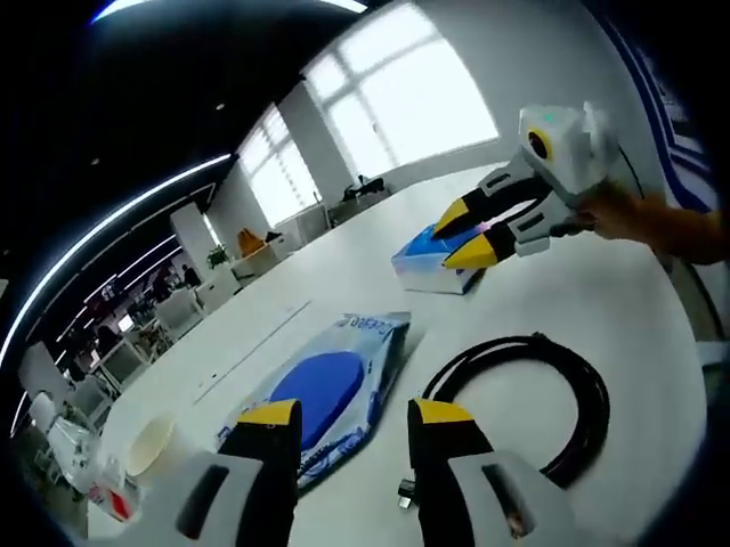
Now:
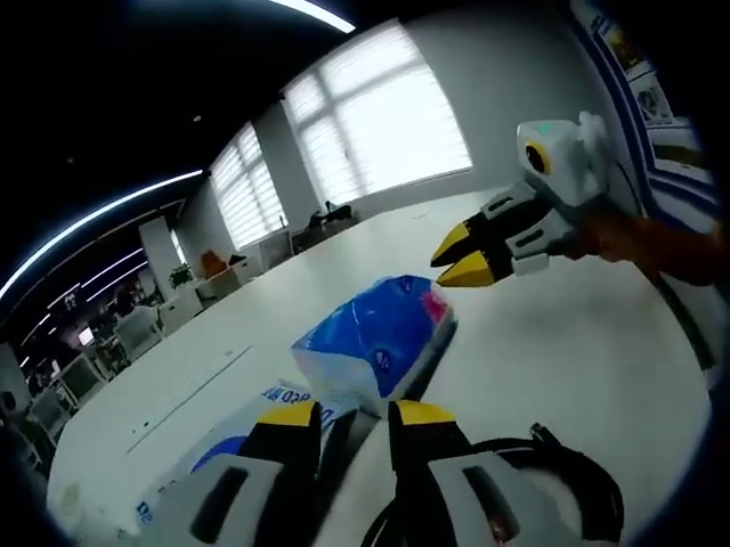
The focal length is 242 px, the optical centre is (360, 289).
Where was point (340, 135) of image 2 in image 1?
[367, 110]
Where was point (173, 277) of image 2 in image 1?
[211, 258]
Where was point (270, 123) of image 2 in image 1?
[295, 103]
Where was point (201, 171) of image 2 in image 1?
[229, 155]
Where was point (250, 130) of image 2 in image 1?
[274, 111]
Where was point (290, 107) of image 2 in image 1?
[312, 87]
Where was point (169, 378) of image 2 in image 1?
[230, 338]
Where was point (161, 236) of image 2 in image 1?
[193, 221]
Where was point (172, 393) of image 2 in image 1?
[237, 348]
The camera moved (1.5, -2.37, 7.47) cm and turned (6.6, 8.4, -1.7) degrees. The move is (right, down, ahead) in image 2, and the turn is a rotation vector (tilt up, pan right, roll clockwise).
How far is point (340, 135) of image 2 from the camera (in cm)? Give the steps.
Same point in image 1: (367, 110)
Lens distortion: too large to triangulate
Depth by eye ≈ 231.1 cm
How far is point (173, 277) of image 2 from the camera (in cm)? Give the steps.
Same point in image 1: (211, 258)
Lens distortion: too large to triangulate
Depth by eye ≈ 283.0 cm
